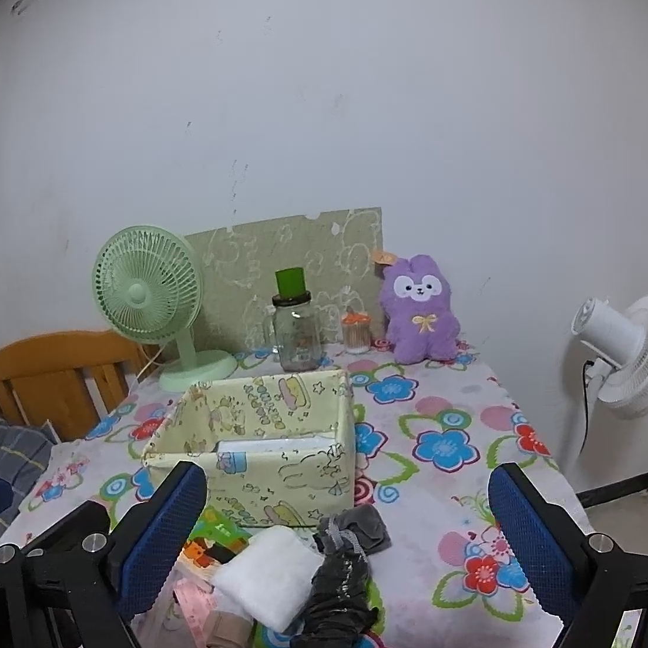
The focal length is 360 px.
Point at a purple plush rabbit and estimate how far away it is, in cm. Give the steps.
Position in the image: (416, 292)
Endpoints: (388, 316), (449, 304)
Size in the image = sqrt((449 - 388)^2 + (316 - 304)^2) = 62 px
True size ≈ 11.8 cm
Depth = focal length * true size / size in the image = 360 * 11.8 / 62 = 68.5 cm
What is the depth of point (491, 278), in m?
0.735
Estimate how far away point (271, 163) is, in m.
0.649
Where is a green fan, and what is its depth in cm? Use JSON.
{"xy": [148, 271], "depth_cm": 51.3}
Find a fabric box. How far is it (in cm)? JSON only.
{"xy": [289, 486], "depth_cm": 29.9}
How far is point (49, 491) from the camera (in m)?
0.376
